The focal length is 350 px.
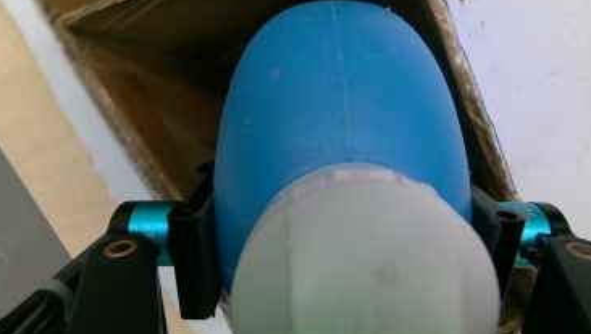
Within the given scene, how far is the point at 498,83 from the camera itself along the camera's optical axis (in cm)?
25.3

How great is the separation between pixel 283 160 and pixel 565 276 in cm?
5.8

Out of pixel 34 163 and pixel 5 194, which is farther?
pixel 5 194

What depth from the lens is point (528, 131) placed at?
0.259 m

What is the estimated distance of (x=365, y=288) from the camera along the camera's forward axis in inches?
2.04

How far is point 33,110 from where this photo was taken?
0.289m

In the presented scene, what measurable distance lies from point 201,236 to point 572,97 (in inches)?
11.36

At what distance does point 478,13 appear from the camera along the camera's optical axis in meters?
0.245

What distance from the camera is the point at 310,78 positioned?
0.267 ft

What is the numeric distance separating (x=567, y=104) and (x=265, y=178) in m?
0.274

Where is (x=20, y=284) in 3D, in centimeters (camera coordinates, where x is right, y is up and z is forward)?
(-88.6, -38.0, 111.8)

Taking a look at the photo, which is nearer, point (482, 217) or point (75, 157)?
point (482, 217)

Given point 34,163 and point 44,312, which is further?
point 34,163

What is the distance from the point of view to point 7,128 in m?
0.294

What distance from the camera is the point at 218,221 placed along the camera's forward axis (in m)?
0.088

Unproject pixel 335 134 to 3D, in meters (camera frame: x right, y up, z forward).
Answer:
(0.008, 0.007, 0.075)

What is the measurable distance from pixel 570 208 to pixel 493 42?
144 millimetres

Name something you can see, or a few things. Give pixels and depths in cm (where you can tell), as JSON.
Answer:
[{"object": "blue bottle", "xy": [344, 96], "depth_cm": 7.9}, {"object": "box", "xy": [157, 79]}]
